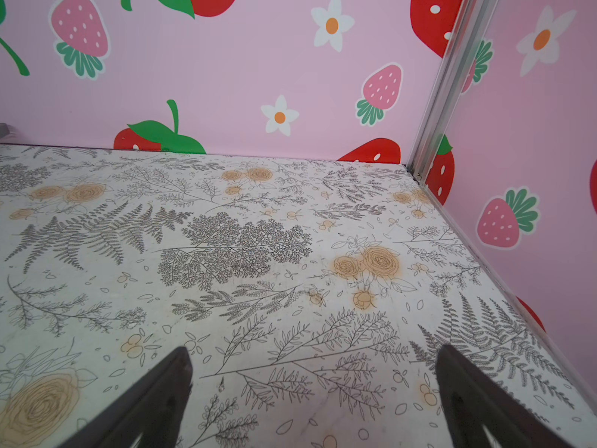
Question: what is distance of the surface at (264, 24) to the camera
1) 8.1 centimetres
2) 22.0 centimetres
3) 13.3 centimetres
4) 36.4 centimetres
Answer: 4) 36.4 centimetres

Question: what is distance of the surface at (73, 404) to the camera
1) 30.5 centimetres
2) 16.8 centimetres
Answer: 2) 16.8 centimetres

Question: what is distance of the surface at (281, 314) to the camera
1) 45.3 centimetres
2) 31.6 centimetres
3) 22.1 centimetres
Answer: 3) 22.1 centimetres

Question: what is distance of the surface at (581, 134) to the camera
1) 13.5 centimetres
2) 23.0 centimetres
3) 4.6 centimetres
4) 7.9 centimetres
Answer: 2) 23.0 centimetres

